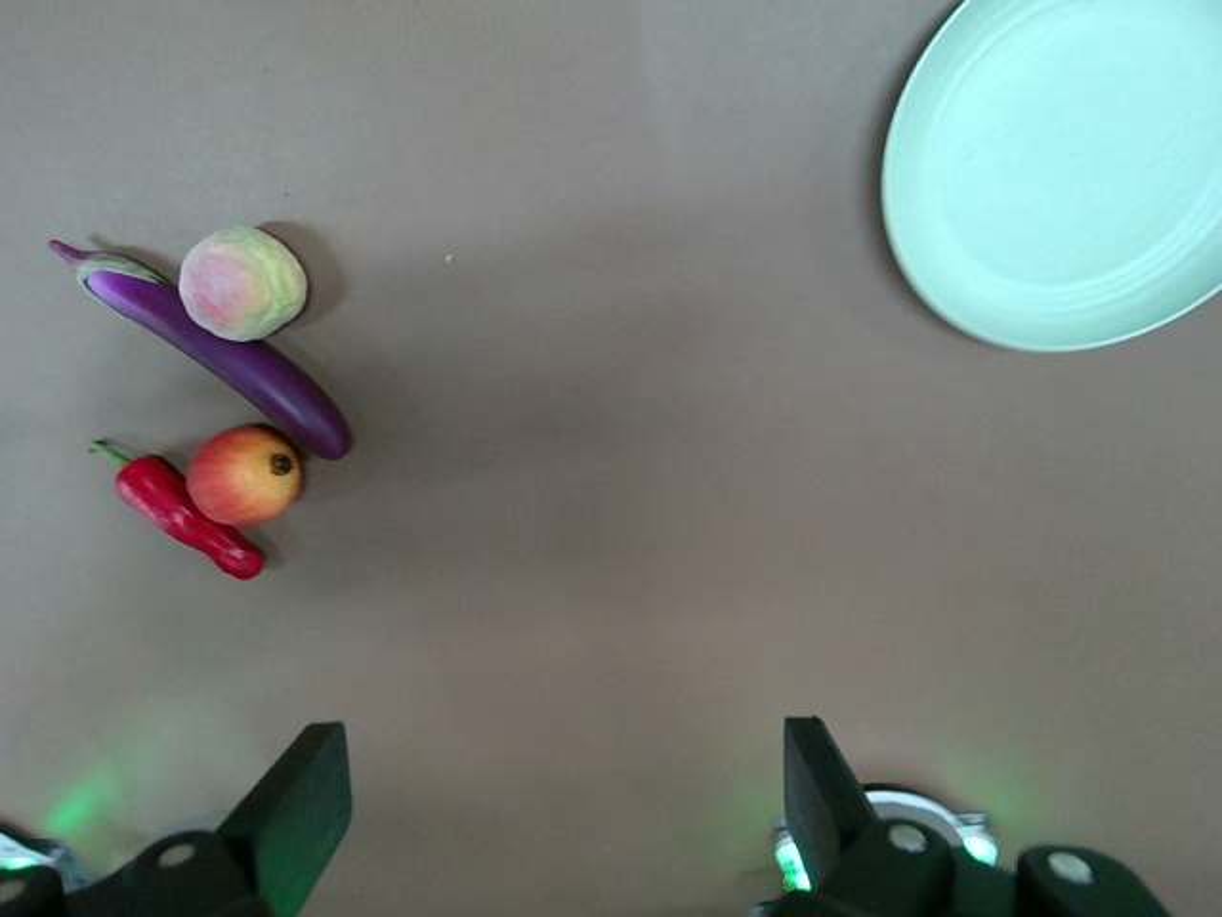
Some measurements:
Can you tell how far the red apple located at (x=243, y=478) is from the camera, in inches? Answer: Roughly 21.7 inches.
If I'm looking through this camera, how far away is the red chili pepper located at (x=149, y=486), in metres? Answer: That's 0.601 metres.
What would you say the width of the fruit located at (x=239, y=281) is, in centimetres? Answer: roughly 7.9 centimetres
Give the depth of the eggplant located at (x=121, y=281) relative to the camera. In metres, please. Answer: Roughly 0.532 metres.
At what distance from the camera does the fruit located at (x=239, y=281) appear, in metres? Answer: Close to 0.487 metres.
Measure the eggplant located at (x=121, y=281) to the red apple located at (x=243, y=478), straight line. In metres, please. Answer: My estimate is 0.166 metres.
